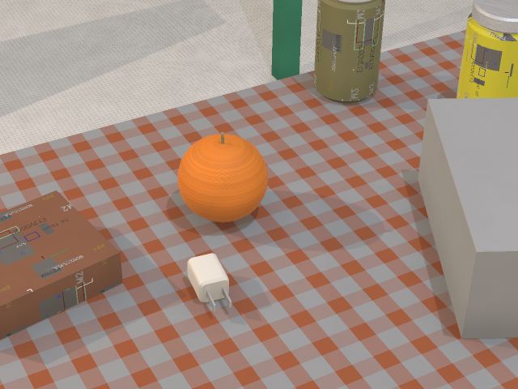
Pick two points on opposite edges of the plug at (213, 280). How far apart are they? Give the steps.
Actual span ~ 2.7 cm
Opposite edges: (195, 290), (226, 274)
Span in the image = sqrt((226 - 195)**2 + (290 - 274)**2) = 35 px
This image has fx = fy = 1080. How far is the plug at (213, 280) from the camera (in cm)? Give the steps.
Distance = focal length * actual span / span in the image = 1080 * 2.7 / 35 = 83.3 cm
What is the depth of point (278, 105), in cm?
107.6
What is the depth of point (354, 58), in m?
1.044
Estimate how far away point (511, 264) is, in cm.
77.2
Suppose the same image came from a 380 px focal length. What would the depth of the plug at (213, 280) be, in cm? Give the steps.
Distance = focal length * actual span / span in the image = 380 * 2.7 / 35 = 29.3 cm
